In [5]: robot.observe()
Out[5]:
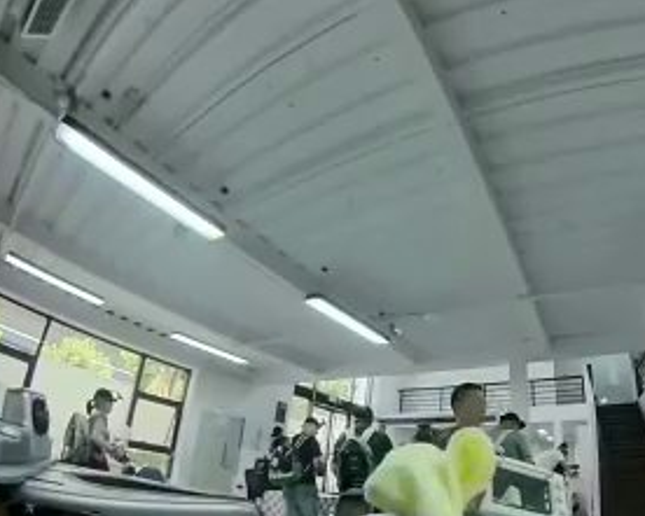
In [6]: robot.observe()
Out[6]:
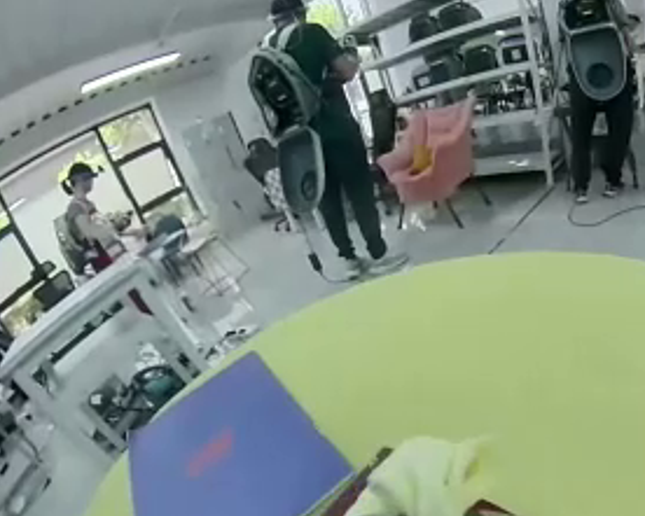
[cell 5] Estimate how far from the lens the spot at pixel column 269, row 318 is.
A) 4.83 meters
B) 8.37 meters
A) 4.83 meters
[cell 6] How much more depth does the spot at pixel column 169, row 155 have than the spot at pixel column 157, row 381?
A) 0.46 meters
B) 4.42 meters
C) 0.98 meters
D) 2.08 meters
B) 4.42 meters
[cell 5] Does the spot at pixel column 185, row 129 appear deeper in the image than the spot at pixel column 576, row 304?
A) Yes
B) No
B) No
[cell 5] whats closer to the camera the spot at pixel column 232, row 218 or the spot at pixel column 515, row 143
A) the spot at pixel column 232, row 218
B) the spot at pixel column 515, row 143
B) the spot at pixel column 515, row 143
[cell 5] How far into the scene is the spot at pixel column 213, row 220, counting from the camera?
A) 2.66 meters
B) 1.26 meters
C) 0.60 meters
A) 2.66 meters
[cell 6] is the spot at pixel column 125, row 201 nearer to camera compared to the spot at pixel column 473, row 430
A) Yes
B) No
B) No
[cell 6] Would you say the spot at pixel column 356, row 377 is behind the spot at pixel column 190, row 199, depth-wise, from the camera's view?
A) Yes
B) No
B) No
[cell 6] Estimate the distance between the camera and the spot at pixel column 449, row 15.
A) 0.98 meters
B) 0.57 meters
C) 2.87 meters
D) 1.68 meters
C) 2.87 meters
